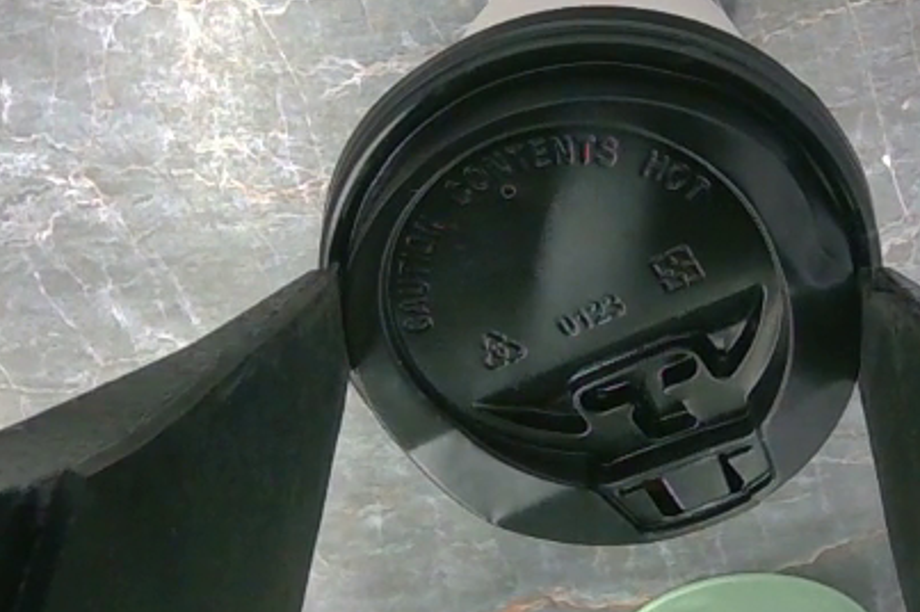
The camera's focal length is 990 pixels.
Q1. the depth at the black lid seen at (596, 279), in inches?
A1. 5.7 in

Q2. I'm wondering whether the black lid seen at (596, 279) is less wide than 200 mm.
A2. yes

